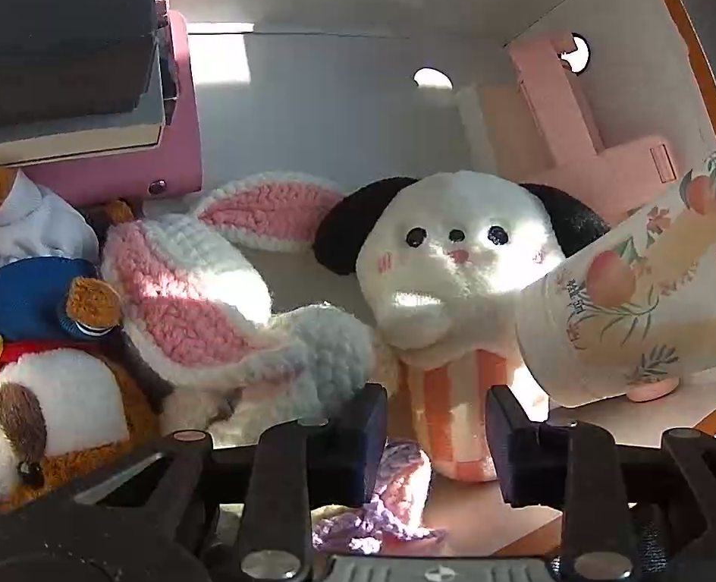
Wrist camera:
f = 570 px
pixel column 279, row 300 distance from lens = 21.8 centimetres
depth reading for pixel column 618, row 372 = 14.0 centimetres
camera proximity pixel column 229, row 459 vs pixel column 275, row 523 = pixel column 275, row 523
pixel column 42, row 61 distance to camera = 10.4 centimetres
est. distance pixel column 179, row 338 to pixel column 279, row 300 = 7.7 centimetres
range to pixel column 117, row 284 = 14.4 centimetres
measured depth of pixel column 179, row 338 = 14.3 centimetres
